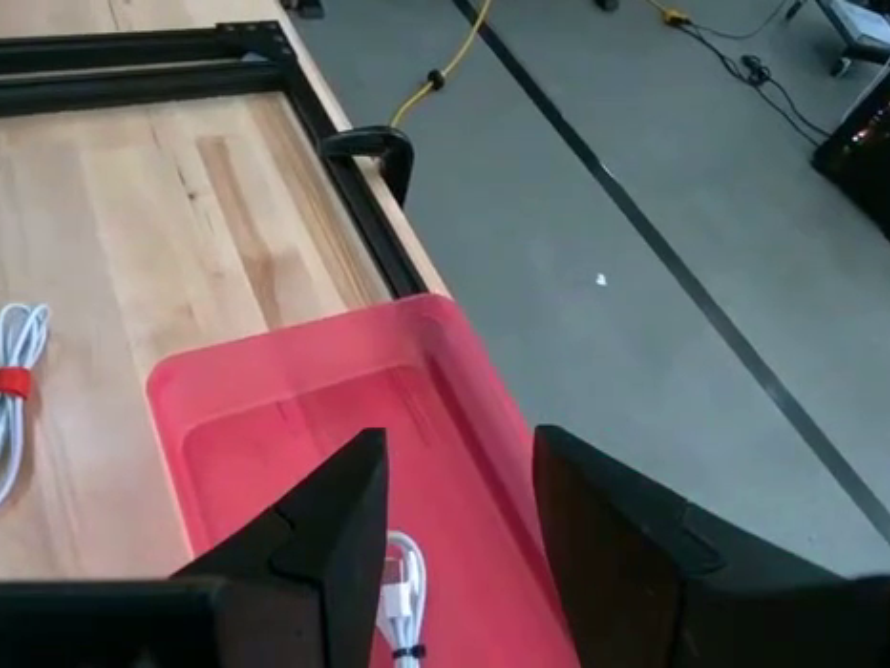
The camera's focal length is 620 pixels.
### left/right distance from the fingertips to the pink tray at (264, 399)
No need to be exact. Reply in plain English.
About 10 cm to the left, I think.

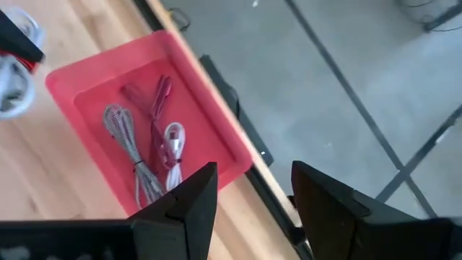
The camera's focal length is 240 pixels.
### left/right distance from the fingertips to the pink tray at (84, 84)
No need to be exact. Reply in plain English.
About 25 cm to the left, I think.

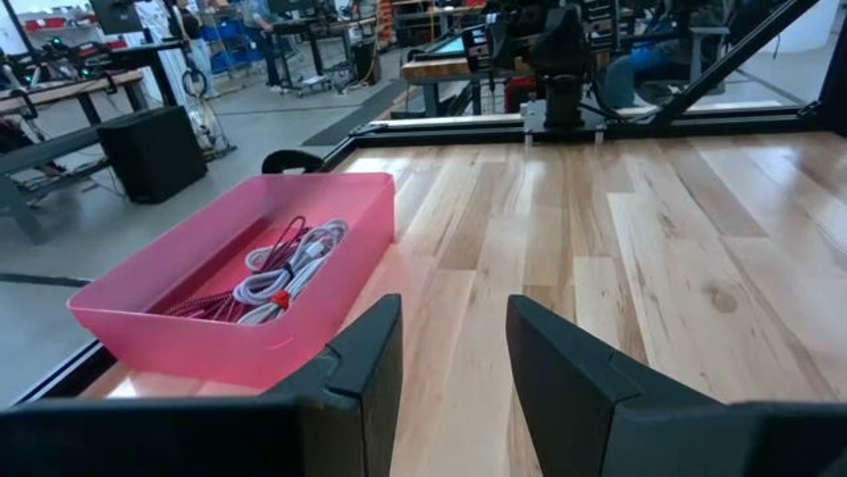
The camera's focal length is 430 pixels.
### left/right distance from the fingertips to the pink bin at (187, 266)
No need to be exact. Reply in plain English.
About 25 cm to the left, I think.

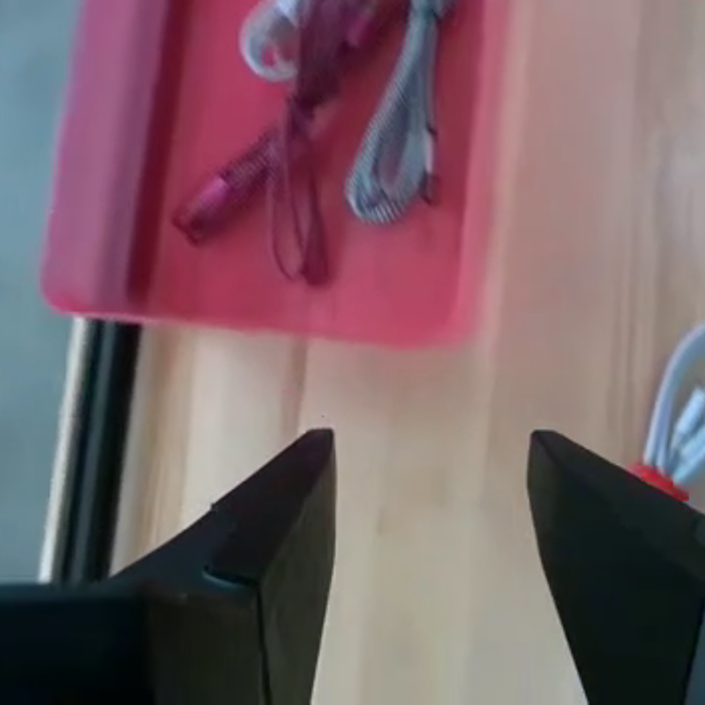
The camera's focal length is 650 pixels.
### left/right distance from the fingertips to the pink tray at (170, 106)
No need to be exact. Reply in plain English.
About 12 cm to the left, I think.

